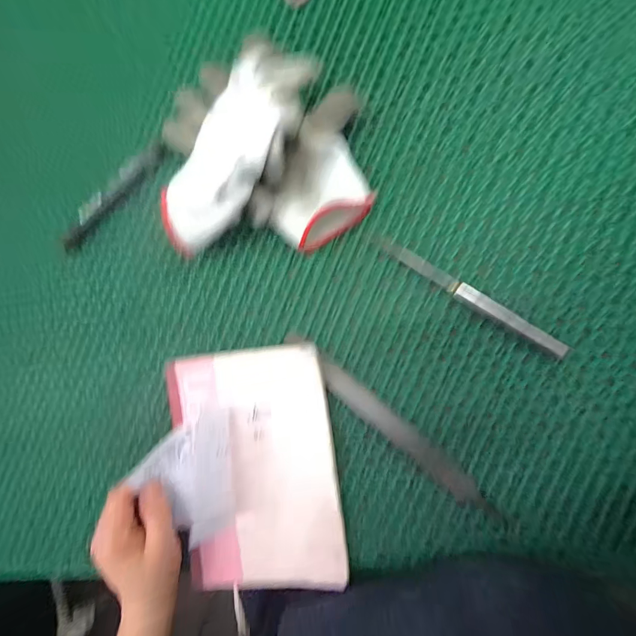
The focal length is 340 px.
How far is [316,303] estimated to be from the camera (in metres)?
0.31

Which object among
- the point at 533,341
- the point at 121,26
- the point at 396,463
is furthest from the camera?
the point at 121,26

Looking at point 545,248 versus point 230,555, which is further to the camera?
point 230,555

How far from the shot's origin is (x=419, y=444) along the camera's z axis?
0.29 m

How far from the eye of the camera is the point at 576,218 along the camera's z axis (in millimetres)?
275

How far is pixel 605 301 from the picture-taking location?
0.889 ft

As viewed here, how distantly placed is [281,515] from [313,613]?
0.283 feet

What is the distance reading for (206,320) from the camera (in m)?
0.33

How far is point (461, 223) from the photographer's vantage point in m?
0.29

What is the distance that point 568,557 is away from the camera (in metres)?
0.27

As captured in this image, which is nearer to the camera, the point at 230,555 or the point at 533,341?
the point at 533,341

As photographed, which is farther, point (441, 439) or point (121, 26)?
point (121, 26)

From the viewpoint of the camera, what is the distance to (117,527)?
0.28 m

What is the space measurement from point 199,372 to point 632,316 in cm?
36.7

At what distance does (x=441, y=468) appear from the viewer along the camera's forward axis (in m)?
0.29

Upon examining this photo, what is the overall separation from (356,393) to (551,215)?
219mm

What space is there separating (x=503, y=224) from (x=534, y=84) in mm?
118

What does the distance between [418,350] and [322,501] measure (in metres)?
0.16

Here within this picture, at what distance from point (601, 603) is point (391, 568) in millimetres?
152

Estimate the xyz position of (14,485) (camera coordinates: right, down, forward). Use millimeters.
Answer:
(-564, 311, 632)

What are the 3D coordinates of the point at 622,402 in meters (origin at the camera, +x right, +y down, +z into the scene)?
(0.241, 0.067, 0.269)

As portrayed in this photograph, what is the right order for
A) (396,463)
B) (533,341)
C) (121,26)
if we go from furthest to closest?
(121,26), (396,463), (533,341)

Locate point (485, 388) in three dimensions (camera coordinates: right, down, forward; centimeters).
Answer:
(14.1, 5.9, 28.6)
